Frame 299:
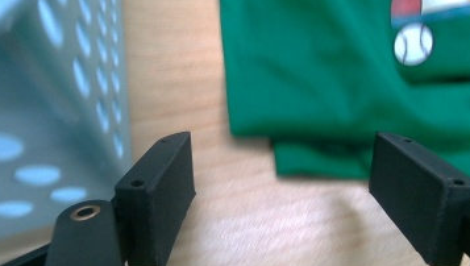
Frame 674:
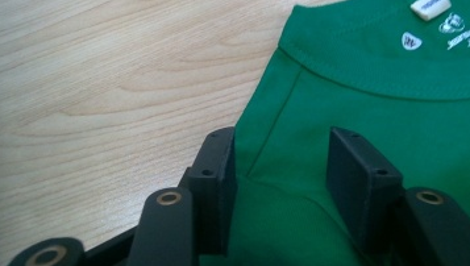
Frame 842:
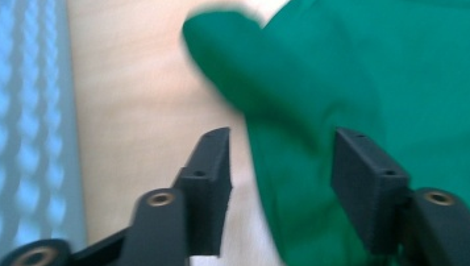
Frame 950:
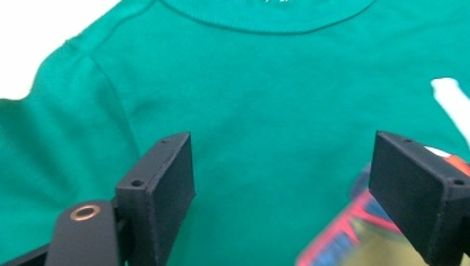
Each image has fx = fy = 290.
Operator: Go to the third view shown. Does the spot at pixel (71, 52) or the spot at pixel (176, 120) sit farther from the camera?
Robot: The spot at pixel (71, 52).
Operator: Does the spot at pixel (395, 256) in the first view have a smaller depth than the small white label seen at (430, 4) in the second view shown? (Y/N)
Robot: Y.
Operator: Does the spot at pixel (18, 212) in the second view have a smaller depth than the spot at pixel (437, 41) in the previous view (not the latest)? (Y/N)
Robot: Y.
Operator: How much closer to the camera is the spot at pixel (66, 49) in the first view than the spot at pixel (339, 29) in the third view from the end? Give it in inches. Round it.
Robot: 3 inches.
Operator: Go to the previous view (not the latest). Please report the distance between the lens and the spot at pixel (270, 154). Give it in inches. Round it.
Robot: 5 inches.
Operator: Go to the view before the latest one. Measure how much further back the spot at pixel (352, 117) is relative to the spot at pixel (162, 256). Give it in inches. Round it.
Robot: 3 inches.
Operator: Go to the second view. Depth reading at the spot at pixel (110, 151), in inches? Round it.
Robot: 5 inches.
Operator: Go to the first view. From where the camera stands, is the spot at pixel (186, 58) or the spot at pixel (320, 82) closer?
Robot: The spot at pixel (320, 82).
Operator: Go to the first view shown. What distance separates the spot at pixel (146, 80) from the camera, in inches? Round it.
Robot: 6 inches.
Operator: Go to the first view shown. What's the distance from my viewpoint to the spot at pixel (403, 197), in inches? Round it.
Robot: 3 inches.
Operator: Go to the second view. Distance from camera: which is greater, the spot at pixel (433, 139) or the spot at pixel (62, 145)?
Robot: The spot at pixel (62, 145).
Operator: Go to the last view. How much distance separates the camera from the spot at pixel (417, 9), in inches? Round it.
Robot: 7 inches.
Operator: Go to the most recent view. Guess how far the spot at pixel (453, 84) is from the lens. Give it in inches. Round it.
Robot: 6 inches.
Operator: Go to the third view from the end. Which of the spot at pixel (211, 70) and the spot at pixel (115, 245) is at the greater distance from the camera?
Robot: The spot at pixel (211, 70).
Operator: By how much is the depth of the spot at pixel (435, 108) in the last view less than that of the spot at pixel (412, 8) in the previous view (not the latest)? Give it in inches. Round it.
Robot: 1 inch.
